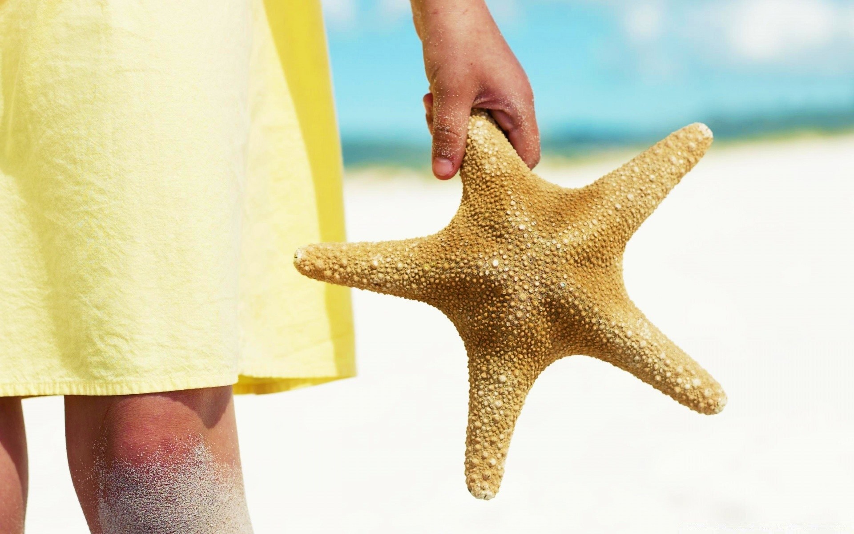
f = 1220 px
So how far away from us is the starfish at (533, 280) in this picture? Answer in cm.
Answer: 65.8 centimetres.
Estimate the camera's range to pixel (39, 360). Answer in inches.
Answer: 24.5 inches.
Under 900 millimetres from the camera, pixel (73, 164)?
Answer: Yes.
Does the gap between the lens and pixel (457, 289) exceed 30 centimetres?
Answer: Yes.
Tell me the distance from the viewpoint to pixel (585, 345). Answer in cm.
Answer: 67.8 centimetres.
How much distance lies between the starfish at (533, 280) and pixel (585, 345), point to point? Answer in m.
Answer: 0.052 metres.
